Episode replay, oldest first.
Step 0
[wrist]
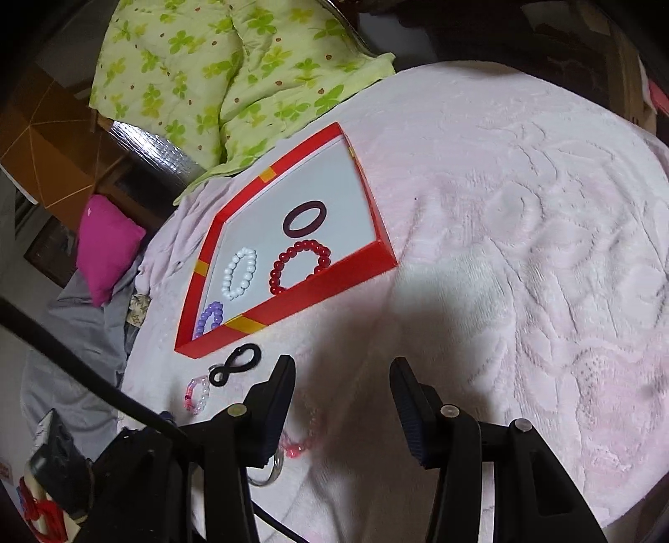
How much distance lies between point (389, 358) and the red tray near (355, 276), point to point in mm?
64mm
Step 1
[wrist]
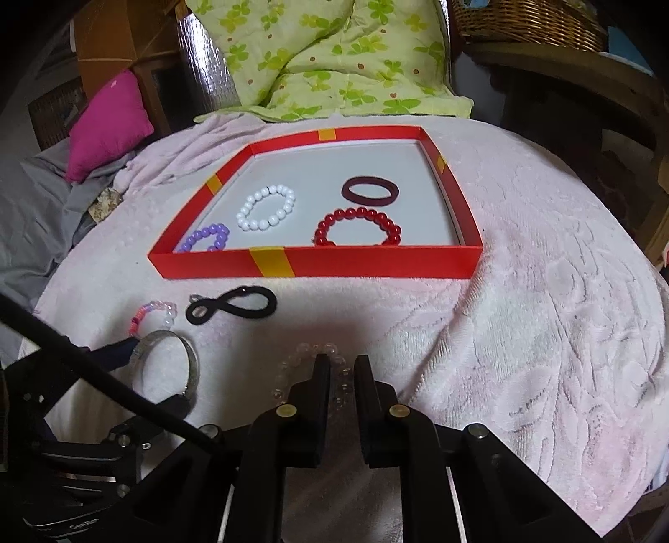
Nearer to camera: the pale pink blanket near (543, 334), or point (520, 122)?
the pale pink blanket near (543, 334)
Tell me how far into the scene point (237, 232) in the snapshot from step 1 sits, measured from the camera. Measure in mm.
222mm
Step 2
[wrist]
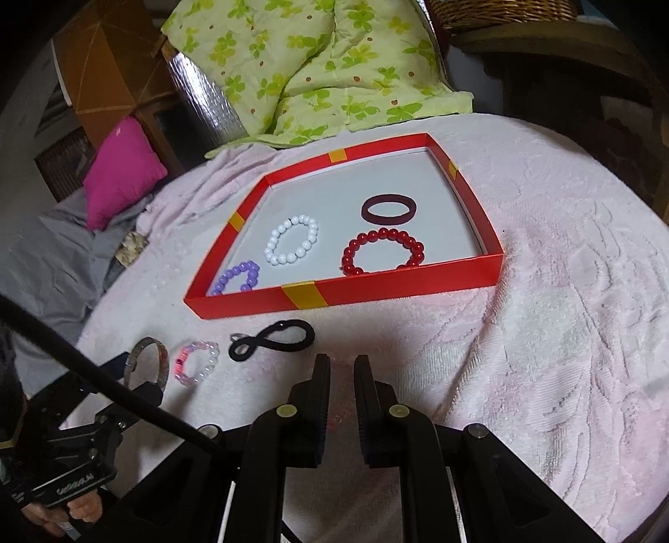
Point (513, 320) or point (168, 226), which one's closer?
point (513, 320)
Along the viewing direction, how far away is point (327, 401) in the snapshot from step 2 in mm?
90mm
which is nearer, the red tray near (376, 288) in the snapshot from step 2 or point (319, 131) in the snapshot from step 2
the red tray near (376, 288) in the snapshot from step 2
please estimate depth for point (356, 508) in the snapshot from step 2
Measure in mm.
100mm
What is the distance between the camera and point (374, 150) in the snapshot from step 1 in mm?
300mm
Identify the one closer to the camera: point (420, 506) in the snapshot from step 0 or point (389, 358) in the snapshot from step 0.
point (420, 506) in the snapshot from step 0
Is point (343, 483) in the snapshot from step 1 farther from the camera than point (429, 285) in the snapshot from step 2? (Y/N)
N
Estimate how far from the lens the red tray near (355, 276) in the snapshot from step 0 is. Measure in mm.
180mm
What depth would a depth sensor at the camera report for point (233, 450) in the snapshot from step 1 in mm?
65mm
